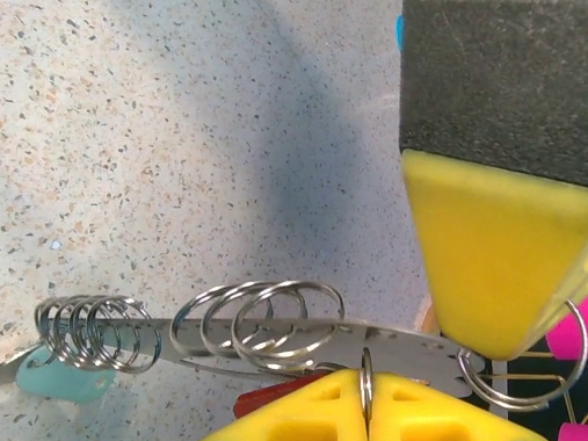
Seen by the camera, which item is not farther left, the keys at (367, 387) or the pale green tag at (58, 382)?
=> the keys
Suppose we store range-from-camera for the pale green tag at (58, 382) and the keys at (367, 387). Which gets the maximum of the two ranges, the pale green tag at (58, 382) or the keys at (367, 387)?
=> the pale green tag
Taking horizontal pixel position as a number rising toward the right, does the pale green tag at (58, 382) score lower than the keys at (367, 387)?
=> yes
